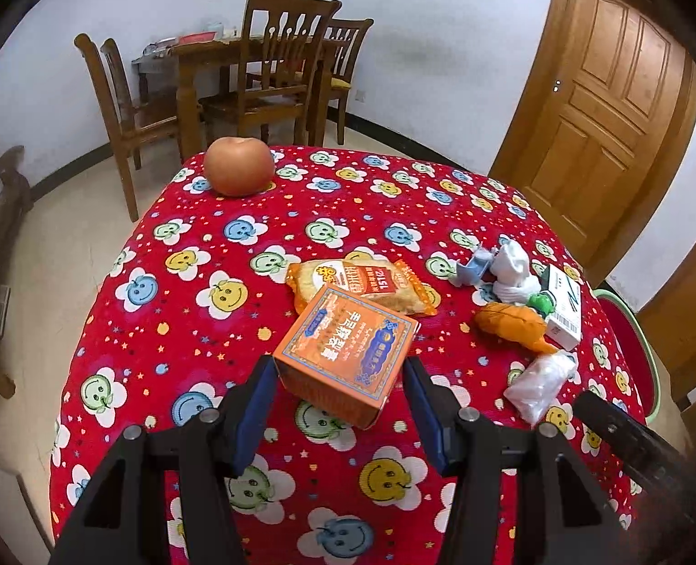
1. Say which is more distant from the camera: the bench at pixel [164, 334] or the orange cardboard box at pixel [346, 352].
The bench.
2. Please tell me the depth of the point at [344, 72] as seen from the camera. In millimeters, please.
1374mm.
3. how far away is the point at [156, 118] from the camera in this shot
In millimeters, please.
1192mm.
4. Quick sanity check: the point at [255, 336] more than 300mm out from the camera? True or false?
False.
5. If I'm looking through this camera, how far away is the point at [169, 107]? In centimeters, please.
118.2cm.
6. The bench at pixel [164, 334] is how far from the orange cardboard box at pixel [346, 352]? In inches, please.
5.1in.
